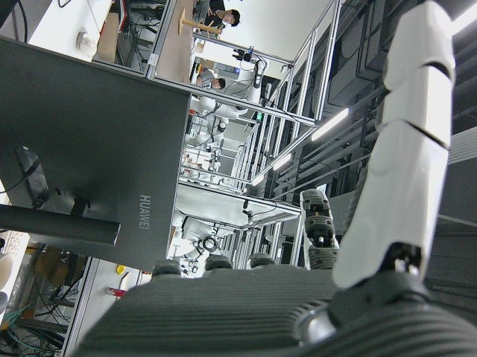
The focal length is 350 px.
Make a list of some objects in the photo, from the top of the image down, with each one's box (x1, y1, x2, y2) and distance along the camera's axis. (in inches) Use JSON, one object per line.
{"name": "white computer mouse", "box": [76, 31, 97, 57], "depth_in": 40.8}
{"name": "black Huawei monitor", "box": [0, 38, 189, 270], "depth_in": 20.0}

